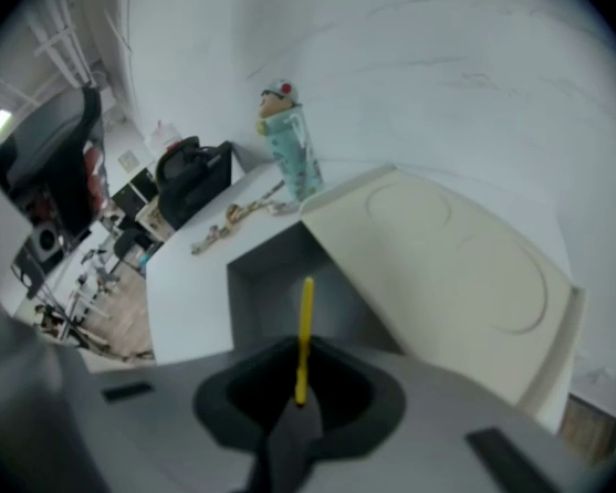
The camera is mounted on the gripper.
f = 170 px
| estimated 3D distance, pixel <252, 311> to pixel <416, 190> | 21.9 cm |
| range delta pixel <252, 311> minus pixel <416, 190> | 2.3 cm |
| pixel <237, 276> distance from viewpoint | 18.7 cm |
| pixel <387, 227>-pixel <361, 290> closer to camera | pixel <361, 290> |
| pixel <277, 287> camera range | 20.0 cm |
